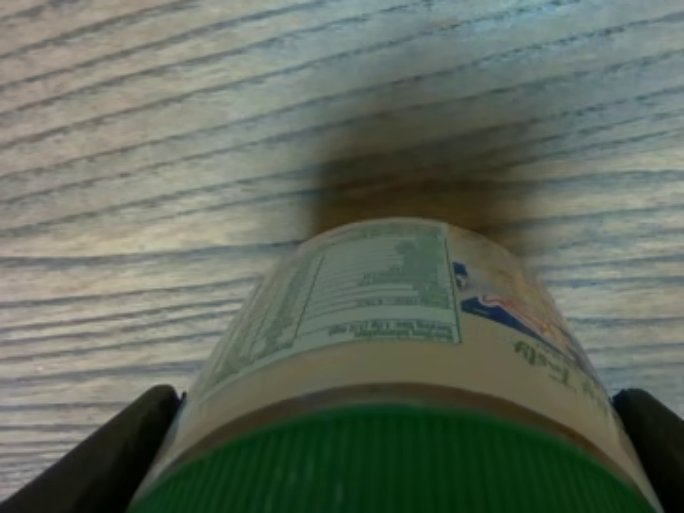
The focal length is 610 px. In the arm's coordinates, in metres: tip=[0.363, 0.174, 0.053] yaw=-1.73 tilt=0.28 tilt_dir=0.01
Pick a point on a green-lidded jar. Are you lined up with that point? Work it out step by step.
Green-lidded jar: pixel (398, 415)
Spot straight below the gripper: (428, 300)
Offset right in the image: about -0.001 m
Offset up in the image: about 0.017 m (measured in the arm's xy plane; from this camera angle, the point appears below the landing spot)
Image right, in the arm's axes = (cos(yaw), sin(yaw)) = (cos(-1.73), sin(-1.73)) = (-0.159, -0.987)
Image up, in the arm's axes = (-sin(yaw), cos(yaw)) = (0.987, -0.159)
Move = offset right * image right + offset up * image up = -0.001 * (-0.159, -0.987) + 0.017 * (0.987, -0.159) = (0.017, -0.002) m
Goal = tip + move = (0.363, 0.174) + (0.017, -0.002) = (0.380, 0.172) m
Length of the move = sqrt(0.017^2 + (-0.002)^2) = 0.017 m
Lined up (within 0.02 m)? 0.017 < 0.02, so yes
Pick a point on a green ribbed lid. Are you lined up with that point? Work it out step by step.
Green ribbed lid: pixel (377, 472)
Spot straight below the gripper: (428, 300)
Offset right in the image: about -0.002 m
Offset up in the image: about 0.014 m (measured in the arm's xy plane; from this camera angle, the point appears below the landing spot)
Image right, in the arm's axes = (cos(yaw), sin(yaw)) = (cos(-1.73), sin(-1.73)) = (-0.159, -0.987)
Image up, in the arm's axes = (-sin(yaw), cos(yaw)) = (0.987, -0.159)
Move = offset right * image right + offset up * image up = -0.002 * (-0.159, -0.987) + 0.014 * (0.987, -0.159) = (0.014, 0.000) m
Goal = tip + move = (0.363, 0.174) + (0.014, 0.000) = (0.377, 0.174) m
Length of the move = sqrt(0.014^2 + 0.000^2) = 0.014 m
Lined up (within 0.02 m)? 0.014 < 0.02, so yes
